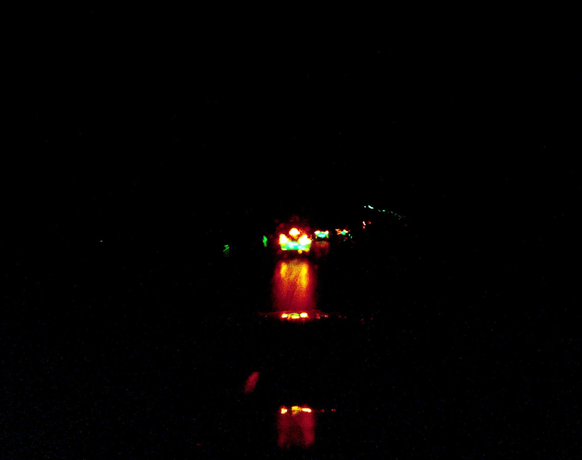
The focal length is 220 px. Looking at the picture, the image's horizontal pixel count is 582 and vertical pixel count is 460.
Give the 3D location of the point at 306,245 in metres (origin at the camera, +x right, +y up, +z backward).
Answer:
(0.63, -0.91, -12.10)

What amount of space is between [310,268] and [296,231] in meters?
4.02

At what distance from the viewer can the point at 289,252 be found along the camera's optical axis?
39.0ft

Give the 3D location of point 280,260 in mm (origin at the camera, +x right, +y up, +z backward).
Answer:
(-787, -1659, -11614)

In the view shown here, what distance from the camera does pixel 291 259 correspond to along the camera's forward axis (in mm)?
11416

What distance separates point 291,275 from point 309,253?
5.44 m

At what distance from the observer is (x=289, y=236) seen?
12.0 m

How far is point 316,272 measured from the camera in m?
7.74

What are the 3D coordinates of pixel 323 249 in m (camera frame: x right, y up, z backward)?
(2.09, -1.47, -15.78)

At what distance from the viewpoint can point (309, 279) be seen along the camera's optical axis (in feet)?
22.0

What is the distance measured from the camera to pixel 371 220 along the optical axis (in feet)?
63.6

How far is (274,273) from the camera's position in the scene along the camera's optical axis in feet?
24.6

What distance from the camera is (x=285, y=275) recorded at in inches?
281

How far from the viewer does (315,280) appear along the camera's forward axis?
6.32m
